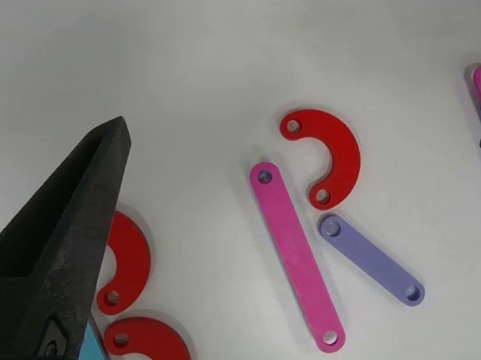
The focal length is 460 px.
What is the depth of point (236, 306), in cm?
29.9
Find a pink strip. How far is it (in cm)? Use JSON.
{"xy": [296, 256], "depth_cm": 29.3}
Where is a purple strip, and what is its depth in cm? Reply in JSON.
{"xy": [372, 260], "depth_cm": 30.6}
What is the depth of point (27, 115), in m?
0.289
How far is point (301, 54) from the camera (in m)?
0.312
